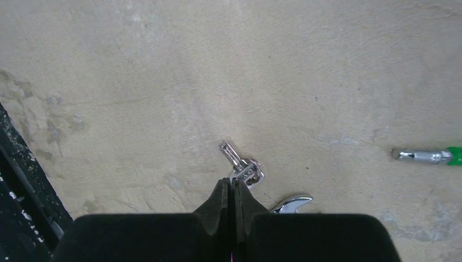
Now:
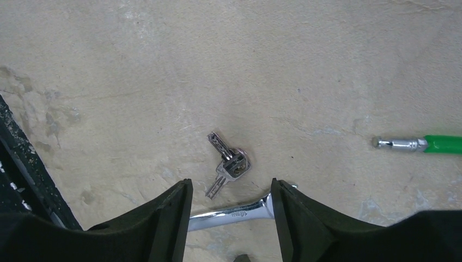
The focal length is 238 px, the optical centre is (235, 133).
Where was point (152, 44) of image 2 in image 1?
[160, 48]
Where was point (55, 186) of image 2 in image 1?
[56, 194]
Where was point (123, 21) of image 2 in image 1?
[130, 24]
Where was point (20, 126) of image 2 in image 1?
[20, 133]
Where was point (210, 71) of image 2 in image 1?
[222, 78]
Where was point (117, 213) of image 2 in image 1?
hidden
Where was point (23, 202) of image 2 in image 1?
[23, 211]
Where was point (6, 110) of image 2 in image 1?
[5, 115]
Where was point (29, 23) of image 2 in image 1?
[30, 25]
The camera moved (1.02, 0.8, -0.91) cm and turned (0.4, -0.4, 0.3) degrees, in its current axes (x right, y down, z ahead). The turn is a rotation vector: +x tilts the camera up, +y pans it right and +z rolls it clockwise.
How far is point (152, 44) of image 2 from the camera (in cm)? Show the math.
Same point in image 1: (160, 48)
Lens distortion: small
Without the rotation = (160, 48) rotated by (-0.4, 0.4, -0.3) degrees = (162, 50)
Parallax in x = 162 - 152 = 10 px
Pixels from centre = 162 - 235 = -73 px
Depth = (focal length · move right - pixels from centre · move ahead) / parallax = (238 · 1.02 - (-73) · (-0.91)) / 10 = (242.76 - 66.43) / 10 = 176.33 / 10 = 17.6 cm
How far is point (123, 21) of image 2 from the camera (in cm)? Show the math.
Same point in image 1: (130, 24)
Lens distortion: small
Without the rotation = (130, 24) rotated by (-0.4, 0.4, -0.3) degrees = (132, 27)
Parallax in x = 132 - 123 = 9 px, too small to triangulate
Depth ≈ 16.9 cm
